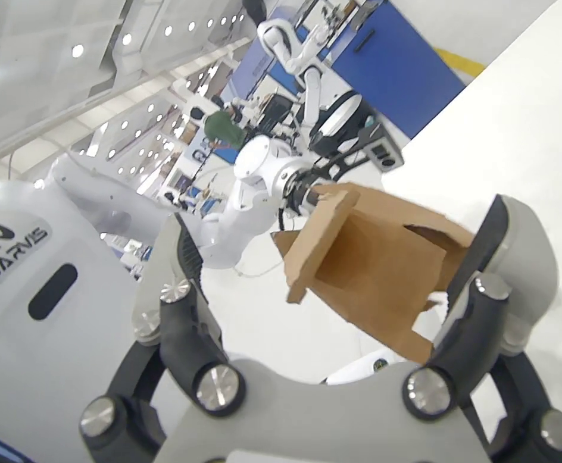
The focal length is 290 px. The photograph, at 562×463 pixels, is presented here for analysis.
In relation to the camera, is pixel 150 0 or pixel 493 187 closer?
pixel 493 187

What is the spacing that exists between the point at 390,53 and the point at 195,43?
6.532 metres

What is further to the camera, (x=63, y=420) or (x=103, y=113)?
(x=103, y=113)

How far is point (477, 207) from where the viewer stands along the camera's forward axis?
1.456ft

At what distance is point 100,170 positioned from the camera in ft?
1.605

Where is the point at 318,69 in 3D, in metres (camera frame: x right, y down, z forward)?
(0.342, -1.395, 2.334)

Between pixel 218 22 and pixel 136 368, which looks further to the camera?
pixel 218 22

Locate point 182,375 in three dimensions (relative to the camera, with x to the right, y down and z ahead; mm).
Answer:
(-22, 33, 73)

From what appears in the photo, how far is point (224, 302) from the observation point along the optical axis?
333.8cm

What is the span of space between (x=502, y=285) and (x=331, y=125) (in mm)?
2606

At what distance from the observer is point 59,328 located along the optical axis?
1.032ft

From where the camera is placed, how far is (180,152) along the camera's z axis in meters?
6.012

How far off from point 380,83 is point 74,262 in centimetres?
148.6

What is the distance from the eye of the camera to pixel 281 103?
12.000 feet

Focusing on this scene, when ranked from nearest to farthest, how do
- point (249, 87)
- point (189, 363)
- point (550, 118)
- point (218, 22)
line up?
point (189, 363)
point (550, 118)
point (249, 87)
point (218, 22)

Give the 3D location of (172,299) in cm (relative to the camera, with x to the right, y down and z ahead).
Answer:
(-3.1, 2.0, 9.2)

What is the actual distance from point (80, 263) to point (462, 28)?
9.352 feet

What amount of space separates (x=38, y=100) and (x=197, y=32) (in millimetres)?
3430

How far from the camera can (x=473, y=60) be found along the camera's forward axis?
163.5 cm

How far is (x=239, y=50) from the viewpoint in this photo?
6.024 metres

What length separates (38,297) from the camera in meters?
0.302

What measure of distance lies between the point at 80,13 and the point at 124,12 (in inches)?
36.90

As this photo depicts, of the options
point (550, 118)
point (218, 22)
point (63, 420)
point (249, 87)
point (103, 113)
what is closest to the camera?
point (63, 420)
